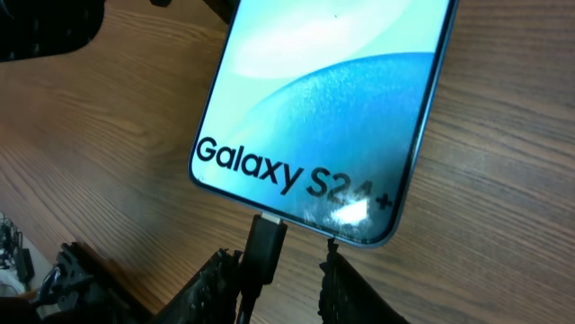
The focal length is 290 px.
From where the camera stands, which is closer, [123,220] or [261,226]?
[261,226]

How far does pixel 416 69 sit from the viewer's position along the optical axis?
84 mm

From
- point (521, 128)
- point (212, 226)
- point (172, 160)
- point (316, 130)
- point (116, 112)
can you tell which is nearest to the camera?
point (316, 130)

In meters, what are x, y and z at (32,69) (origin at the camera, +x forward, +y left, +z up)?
(0.583, 0.509, 0.183)

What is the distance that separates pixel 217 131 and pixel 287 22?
4.5 centimetres

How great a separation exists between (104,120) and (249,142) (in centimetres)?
45.4

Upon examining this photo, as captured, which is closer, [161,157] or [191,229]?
[191,229]

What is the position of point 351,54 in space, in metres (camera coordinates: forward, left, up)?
(0.091, -0.021, 0.033)

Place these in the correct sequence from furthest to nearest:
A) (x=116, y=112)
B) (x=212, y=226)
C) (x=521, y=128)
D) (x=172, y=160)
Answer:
1. (x=116, y=112)
2. (x=172, y=160)
3. (x=212, y=226)
4. (x=521, y=128)

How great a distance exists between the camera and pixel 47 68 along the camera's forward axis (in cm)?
55.9

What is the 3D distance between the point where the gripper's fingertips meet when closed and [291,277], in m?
0.214

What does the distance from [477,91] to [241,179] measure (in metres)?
0.239

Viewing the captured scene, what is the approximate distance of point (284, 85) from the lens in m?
0.097

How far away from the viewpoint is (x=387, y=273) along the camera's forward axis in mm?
255

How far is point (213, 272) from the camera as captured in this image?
7.5cm

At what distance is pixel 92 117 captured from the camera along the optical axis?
0.472m

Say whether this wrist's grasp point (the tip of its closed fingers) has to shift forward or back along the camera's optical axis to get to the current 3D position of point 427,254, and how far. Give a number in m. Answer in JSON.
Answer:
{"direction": "forward", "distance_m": 0.149}

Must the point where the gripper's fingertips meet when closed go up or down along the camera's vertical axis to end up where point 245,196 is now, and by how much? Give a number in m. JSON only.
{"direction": "up", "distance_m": 0.023}

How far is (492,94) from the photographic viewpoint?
0.240 meters

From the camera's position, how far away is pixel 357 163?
0.278 ft

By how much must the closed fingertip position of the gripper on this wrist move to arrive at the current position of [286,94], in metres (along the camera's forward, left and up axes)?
(0.001, -0.001, 0.056)

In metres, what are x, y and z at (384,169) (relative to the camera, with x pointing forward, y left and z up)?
(0.082, -0.028, -0.003)

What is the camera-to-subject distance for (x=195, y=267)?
13.57 inches

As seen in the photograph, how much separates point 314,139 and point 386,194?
0.089ft

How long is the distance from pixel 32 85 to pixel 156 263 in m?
0.483

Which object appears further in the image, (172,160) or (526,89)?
(172,160)

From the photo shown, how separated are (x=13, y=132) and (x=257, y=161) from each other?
28.45 inches
